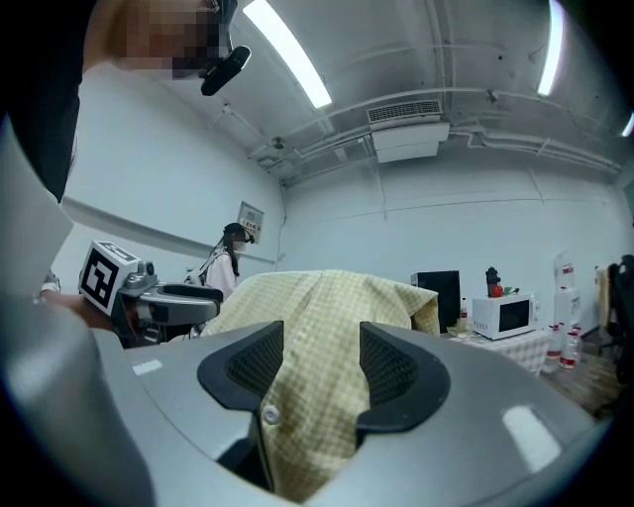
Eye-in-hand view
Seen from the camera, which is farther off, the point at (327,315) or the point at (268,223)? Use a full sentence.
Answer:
Between the point at (327,315) and the point at (268,223), the greater distance from the camera belongs to the point at (268,223).
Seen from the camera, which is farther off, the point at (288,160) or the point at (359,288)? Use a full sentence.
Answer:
Between the point at (288,160) and the point at (359,288), the greater distance from the camera belongs to the point at (288,160).
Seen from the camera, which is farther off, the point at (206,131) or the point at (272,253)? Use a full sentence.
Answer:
Between the point at (206,131) and the point at (272,253), the greater distance from the camera belongs to the point at (272,253).
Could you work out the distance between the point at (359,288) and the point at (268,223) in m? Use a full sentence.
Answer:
The real-world distance between the point at (359,288) and the point at (268,223) is approximately 2.65 m.
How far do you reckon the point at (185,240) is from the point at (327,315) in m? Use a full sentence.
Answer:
Going straight from the point at (185,240) to the point at (327,315) covers 2.03 m.
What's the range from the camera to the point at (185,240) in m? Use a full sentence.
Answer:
The z-distance from the camera to the point at (185,240) is 1.41 m.
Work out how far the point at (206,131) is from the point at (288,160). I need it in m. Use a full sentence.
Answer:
distance from the point at (206,131) to the point at (288,160) is roughly 1.38 m
